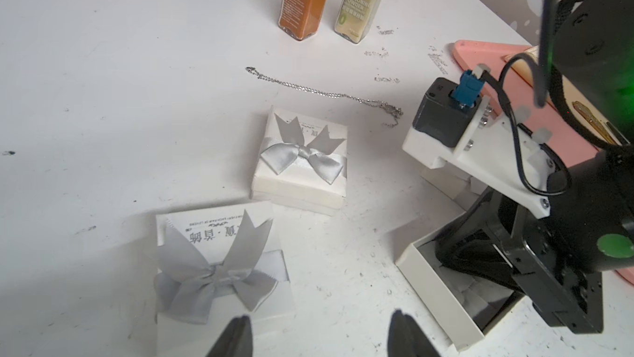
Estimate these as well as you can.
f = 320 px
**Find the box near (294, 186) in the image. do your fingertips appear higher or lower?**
In the image, the fingertips appear lower than the box near (294, 186).

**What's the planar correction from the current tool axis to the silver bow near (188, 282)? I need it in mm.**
Go 73 mm left and 53 mm down.

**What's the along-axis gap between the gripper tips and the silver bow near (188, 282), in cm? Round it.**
Approximately 6 cm.

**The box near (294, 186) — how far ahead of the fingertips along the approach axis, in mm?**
It's 143 mm.

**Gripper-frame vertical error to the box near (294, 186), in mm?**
Shift 45 mm down.

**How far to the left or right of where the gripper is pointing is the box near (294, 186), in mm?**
I'd say 19 mm left.

